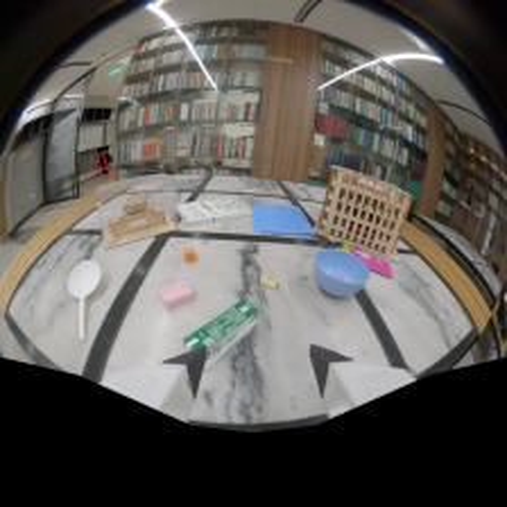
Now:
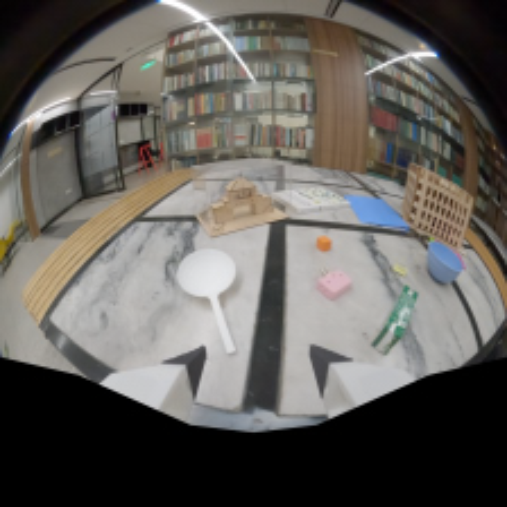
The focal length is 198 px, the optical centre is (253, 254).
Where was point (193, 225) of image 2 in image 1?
[99, 238]
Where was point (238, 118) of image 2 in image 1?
[183, 128]
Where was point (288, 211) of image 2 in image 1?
[181, 223]
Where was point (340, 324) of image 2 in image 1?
[165, 332]
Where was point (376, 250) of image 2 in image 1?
[252, 260]
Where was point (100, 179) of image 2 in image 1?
[60, 186]
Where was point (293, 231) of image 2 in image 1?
[171, 243]
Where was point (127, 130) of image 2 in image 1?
[90, 135]
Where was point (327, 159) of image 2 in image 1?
[265, 168]
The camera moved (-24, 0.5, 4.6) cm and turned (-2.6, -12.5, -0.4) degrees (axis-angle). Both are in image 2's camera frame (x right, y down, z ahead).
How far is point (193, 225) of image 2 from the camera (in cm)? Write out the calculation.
Match in image 1: (99, 238)
Lens distortion: too large to triangulate
Depth ≈ 63.5 cm
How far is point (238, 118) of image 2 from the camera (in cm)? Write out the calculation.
Match in image 1: (183, 128)
Lens distortion: too large to triangulate
Depth ≈ 193.3 cm
